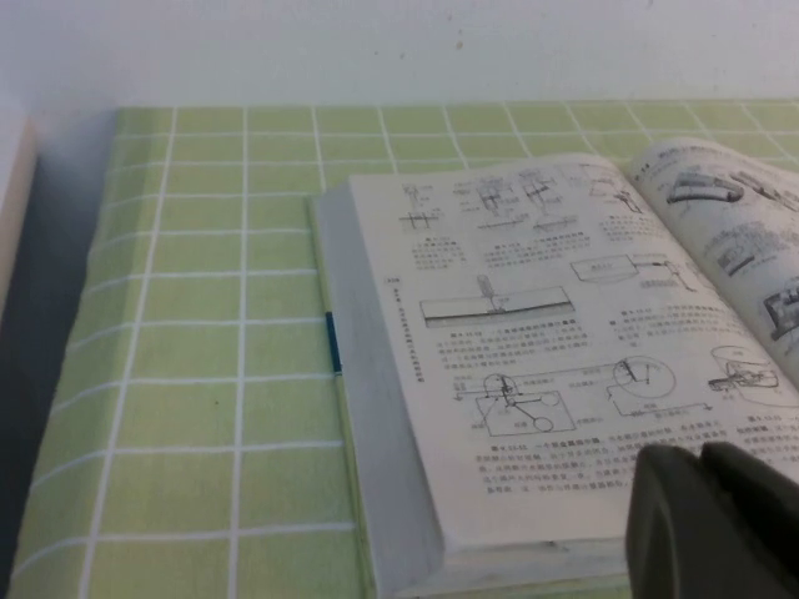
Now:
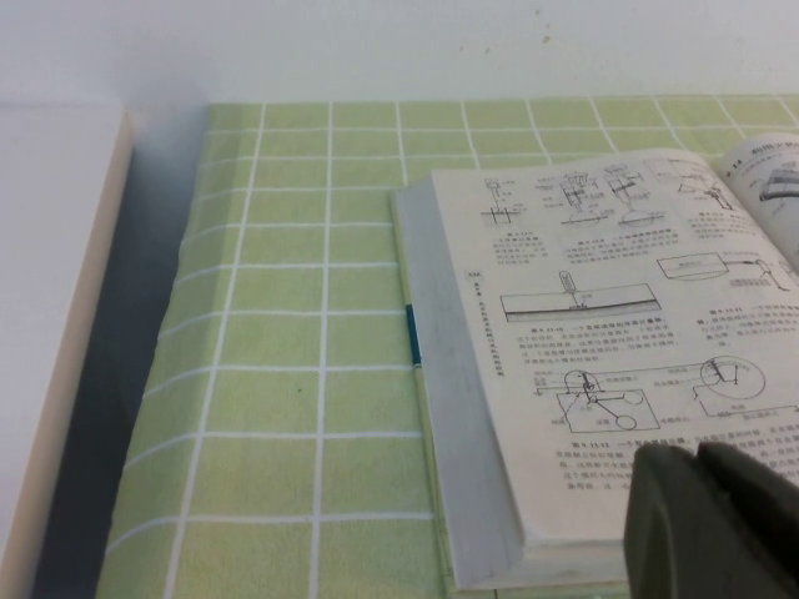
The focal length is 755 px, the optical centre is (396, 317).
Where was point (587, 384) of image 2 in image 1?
[505, 388]
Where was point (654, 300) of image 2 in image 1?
[568, 302]
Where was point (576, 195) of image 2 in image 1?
[492, 199]
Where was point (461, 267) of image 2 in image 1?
[380, 273]
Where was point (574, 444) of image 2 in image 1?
[493, 448]
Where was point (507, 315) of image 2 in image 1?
[426, 320]
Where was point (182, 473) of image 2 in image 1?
[91, 494]
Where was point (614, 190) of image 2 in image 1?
[529, 194]
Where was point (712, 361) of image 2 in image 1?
[624, 361]
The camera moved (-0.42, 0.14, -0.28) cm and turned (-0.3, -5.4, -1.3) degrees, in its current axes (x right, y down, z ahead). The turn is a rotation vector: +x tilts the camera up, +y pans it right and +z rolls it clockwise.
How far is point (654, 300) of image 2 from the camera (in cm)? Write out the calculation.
Match in image 1: (568, 302)
Lens distortion: small
Without the rotation = (568, 302) rotated by (0.3, 5.4, 1.3) degrees = (645, 302)
Disparity in x = 645 - 654 = -9 px, too small to triangulate
Estimated depth: about 35.9 cm
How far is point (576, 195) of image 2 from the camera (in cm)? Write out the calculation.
Match in image 1: (492, 199)
Lens distortion: small
Without the rotation = (492, 199) rotated by (0.3, 5.4, 1.3) degrees = (568, 196)
Disparity in x = 568 - 576 = -8 px, too small to triangulate
Estimated depth: about 43.1 cm
